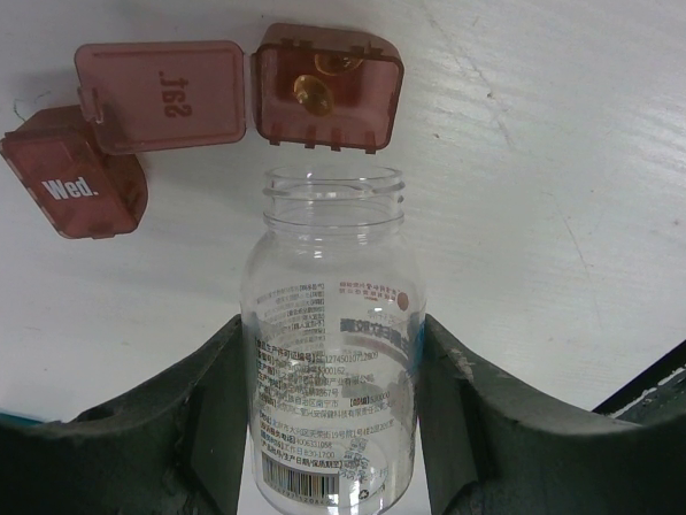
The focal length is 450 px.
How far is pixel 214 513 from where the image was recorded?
81 millimetres

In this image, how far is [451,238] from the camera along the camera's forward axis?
181mm

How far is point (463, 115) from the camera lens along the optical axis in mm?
145

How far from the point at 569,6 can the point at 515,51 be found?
17 millimetres

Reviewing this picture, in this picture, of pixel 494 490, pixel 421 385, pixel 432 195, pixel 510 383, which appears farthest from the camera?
pixel 432 195

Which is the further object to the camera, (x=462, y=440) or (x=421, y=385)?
(x=421, y=385)

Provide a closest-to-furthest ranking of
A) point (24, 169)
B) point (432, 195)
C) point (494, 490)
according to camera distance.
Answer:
point (494, 490), point (24, 169), point (432, 195)

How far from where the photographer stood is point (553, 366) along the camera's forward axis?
0.25 metres

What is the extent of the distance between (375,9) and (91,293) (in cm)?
17.1

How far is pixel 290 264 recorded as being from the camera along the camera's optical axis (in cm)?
10.4

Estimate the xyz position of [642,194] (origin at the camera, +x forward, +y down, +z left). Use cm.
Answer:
(16.7, -2.3, -11.2)

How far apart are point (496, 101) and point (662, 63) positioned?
0.05m

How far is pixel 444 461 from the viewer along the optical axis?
88mm

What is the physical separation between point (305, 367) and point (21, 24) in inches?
4.88

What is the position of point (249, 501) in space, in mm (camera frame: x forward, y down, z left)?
(395, 217, 83)

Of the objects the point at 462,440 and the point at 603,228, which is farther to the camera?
the point at 603,228

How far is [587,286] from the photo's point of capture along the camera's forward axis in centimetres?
20.2

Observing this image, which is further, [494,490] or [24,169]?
[24,169]

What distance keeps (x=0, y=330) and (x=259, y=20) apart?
206 mm

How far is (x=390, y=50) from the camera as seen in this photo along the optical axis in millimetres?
120

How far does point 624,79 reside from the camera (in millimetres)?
137

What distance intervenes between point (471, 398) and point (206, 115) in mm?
94

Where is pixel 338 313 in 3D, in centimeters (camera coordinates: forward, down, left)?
(10.3, 1.3, 0.1)
